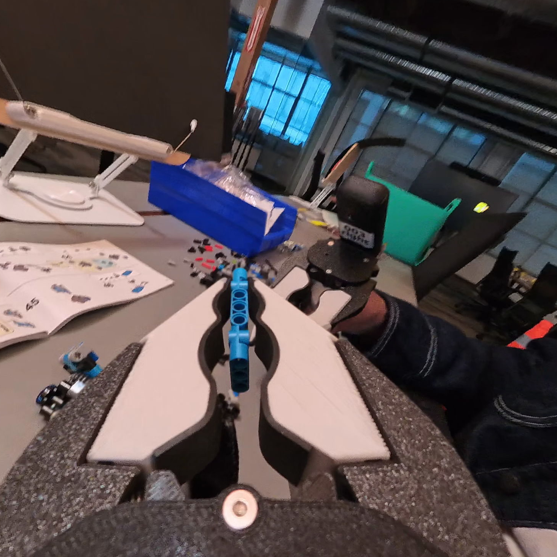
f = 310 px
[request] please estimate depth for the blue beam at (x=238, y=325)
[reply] About 4.7in.
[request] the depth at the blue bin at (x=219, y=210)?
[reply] About 24.0in.
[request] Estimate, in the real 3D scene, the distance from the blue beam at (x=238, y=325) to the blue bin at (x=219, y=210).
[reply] About 20.6in.
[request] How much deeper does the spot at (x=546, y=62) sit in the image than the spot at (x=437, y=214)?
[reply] About 107.8in.
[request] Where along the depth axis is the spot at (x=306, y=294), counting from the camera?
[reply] About 13.1in.
